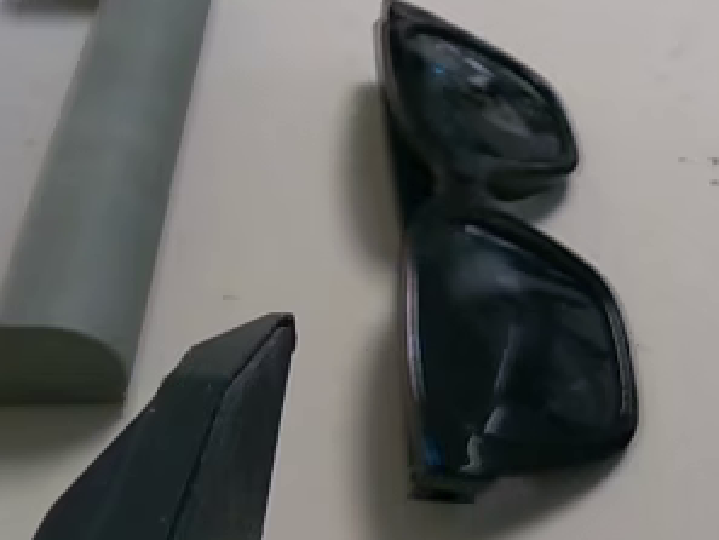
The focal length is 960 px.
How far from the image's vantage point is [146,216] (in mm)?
219

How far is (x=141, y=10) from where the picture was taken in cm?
25.0

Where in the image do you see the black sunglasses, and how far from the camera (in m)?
[499, 299], 0.195 m

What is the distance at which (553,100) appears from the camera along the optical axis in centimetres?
24.9

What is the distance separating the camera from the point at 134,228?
0.212 metres

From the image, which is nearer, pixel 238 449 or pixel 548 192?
pixel 238 449

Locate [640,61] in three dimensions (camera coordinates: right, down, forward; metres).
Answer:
(0.082, -0.060, 0.273)

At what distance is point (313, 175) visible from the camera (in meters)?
0.246

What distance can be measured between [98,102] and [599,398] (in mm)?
130

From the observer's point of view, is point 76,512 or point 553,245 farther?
point 553,245

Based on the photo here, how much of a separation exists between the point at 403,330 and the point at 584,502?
4.9 centimetres

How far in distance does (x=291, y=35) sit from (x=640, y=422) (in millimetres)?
158

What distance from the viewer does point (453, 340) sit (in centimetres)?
18.5

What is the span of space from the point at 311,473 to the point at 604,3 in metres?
0.181

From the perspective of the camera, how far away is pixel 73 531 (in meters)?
0.082

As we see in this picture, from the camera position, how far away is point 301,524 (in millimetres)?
183

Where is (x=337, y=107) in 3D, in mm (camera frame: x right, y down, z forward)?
(-5, -44, 264)

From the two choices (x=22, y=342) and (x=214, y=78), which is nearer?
(x=22, y=342)
